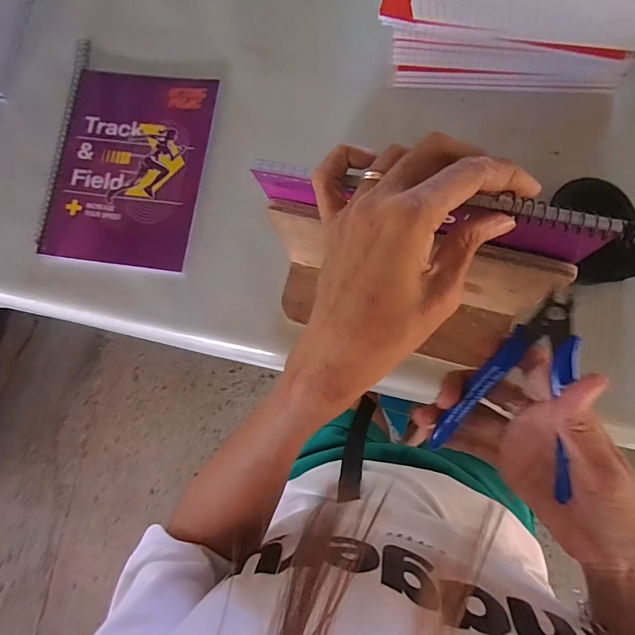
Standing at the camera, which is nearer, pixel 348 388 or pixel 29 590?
pixel 348 388

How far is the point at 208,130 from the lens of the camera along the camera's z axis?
1.314 ft

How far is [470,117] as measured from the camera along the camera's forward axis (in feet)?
1.27

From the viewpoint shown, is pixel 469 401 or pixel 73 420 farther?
pixel 73 420

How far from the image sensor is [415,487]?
42.2 centimetres

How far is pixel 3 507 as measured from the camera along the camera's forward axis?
1.07 m

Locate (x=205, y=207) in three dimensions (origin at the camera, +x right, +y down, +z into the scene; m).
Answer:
(-0.105, -0.102, 0.390)

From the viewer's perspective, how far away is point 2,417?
114.0cm

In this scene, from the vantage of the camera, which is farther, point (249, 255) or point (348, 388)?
point (249, 255)

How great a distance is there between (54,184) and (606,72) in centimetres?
50.9

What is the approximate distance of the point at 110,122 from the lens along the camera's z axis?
0.41m

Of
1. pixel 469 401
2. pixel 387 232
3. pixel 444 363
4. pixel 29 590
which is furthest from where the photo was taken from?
pixel 29 590

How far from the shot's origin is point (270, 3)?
421 mm

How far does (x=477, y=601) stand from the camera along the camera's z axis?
9.47 inches

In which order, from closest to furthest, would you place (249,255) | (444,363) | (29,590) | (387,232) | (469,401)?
(387,232), (469,401), (444,363), (249,255), (29,590)

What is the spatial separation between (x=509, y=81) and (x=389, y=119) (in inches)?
4.27

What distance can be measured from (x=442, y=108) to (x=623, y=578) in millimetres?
386

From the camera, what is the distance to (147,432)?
1134 millimetres

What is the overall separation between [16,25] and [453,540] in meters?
0.61

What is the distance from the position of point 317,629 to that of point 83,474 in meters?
1.14

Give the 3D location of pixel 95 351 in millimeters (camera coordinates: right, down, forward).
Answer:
(-618, 98, 1144)

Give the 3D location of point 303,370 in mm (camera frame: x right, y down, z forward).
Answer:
(-7, 28, 211)

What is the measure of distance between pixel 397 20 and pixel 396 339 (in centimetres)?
30.1
